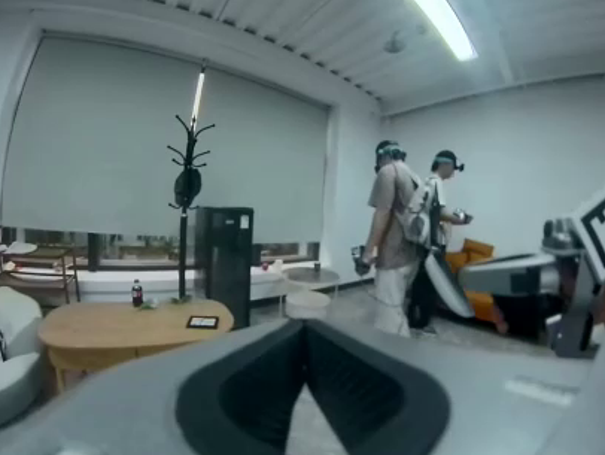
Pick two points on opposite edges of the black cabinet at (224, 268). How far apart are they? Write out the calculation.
Real size: about 37.7 cm
Edge pixels: (201, 268), (251, 268)
Size in the image = 251 - 201 = 50 px
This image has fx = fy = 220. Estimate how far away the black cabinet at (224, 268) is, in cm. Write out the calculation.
Distance from the camera = focal length * real size / size in the image = 220 * 37.7 / 50 = 165.9 cm
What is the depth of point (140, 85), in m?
1.644
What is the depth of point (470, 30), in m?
1.373
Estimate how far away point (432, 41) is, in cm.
167.3
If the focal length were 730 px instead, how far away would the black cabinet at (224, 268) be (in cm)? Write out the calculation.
Distance from the camera = focal length * real size / size in the image = 730 * 37.7 / 50 = 550.4 cm
